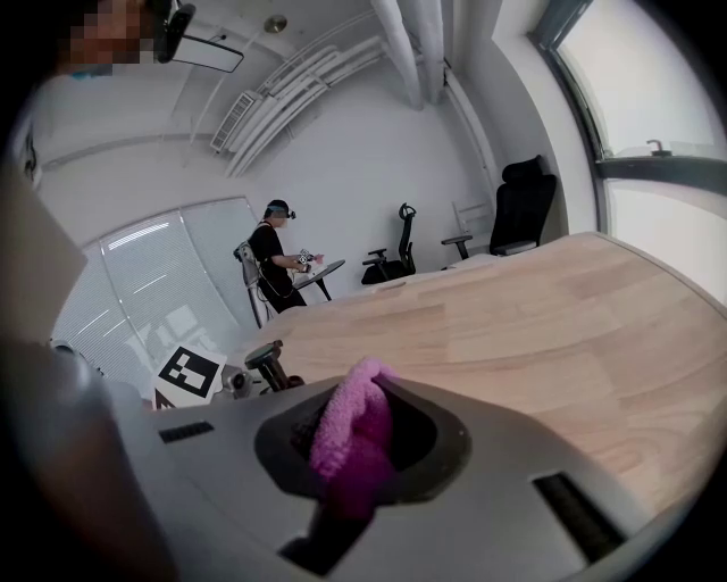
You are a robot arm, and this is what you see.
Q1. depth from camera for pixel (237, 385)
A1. Roughly 151 mm from the viewpoint.

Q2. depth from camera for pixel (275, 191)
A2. Roughly 2232 mm from the viewpoint.

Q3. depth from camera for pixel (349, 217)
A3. Roughly 2101 mm from the viewpoint.

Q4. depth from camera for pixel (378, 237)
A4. Roughly 2098 mm from the viewpoint.

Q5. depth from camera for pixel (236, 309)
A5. Roughly 1930 mm from the viewpoint.

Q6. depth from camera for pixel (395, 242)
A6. Roughly 2062 mm from the viewpoint.

